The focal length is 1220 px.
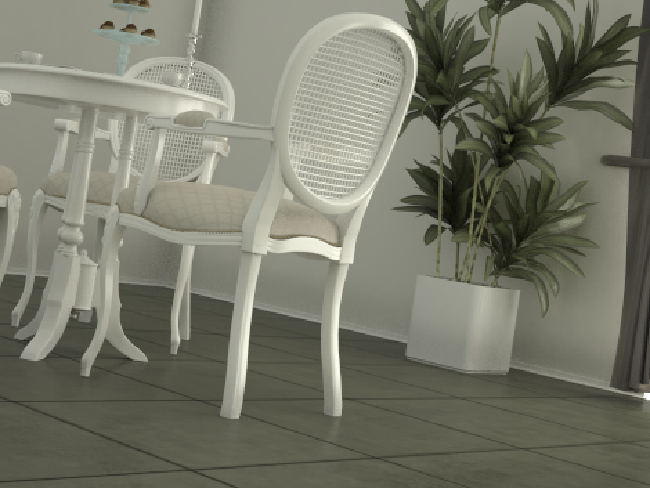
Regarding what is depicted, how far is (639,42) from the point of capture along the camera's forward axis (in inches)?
195

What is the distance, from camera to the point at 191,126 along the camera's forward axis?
3.12 metres

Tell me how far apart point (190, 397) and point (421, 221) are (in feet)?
9.12

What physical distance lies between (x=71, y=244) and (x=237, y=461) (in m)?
1.27

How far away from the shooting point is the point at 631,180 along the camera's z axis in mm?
4997

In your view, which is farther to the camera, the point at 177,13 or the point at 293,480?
the point at 177,13

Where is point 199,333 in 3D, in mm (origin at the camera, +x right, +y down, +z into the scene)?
(-496, 353, 4857)

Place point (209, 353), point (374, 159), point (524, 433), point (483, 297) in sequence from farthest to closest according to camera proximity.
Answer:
point (483, 297) > point (209, 353) > point (524, 433) > point (374, 159)

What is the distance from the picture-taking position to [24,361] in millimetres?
3441

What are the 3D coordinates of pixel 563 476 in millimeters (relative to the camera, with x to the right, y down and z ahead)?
(572, 555, 3005)

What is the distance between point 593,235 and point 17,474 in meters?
3.58

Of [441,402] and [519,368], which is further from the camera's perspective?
[519,368]

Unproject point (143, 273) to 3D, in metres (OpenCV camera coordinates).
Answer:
(-1.03, 0.16, 6.93)

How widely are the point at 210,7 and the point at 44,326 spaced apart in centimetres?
380

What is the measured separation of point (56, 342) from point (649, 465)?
1.70m

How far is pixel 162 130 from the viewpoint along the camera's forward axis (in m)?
3.24

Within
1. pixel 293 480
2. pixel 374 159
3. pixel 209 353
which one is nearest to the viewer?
pixel 293 480

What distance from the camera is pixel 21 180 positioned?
6.24 metres

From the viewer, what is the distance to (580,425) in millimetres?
3964

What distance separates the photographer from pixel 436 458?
9.74ft

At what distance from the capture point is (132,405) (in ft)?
9.90

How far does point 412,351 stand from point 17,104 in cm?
248

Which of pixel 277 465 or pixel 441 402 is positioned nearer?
pixel 277 465
